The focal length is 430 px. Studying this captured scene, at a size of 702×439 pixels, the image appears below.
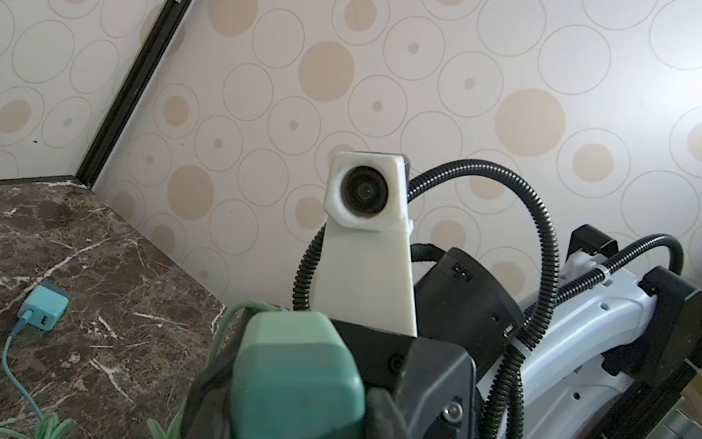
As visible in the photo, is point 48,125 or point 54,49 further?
point 48,125

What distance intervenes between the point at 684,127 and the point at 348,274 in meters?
0.757

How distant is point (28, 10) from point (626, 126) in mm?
922

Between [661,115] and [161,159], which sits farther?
[161,159]

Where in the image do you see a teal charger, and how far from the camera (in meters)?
[44, 309], 0.465 meters

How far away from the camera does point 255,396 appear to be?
0.292ft

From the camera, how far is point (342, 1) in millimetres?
750

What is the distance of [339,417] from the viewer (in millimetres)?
90

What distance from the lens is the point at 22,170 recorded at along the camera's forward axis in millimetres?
690

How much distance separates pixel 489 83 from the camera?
748 millimetres

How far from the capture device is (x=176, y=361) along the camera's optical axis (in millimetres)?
584

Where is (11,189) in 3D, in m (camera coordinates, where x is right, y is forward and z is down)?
(-0.543, 0.620, -0.043)

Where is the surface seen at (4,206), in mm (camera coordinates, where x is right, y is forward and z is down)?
(-521, 583, -16)

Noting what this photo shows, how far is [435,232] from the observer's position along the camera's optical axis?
797 millimetres

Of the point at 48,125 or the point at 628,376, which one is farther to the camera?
the point at 48,125

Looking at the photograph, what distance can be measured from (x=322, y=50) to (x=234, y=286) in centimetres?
46.0

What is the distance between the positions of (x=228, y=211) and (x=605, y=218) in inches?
25.72

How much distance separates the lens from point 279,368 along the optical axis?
0.092 meters
